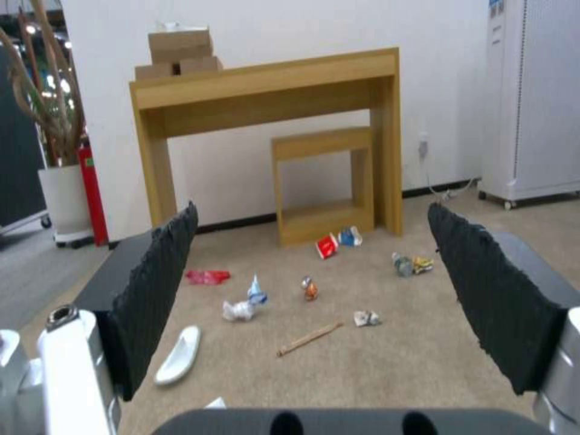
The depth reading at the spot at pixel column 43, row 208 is 2.83 m.
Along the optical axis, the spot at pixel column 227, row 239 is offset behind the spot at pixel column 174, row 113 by 0.26 m.
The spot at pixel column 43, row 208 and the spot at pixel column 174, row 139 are 1.82 m apart.
